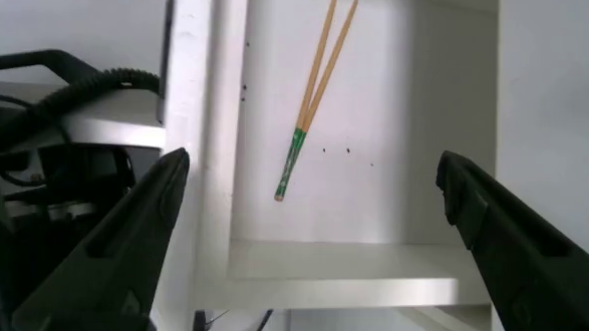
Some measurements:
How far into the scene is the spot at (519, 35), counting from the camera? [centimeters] It's 17.6cm away.
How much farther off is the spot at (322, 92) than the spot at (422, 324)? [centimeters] 11.0cm more distance.
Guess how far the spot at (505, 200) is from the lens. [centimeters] Its depth is about 9.2cm.
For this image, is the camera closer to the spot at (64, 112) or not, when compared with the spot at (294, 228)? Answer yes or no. no
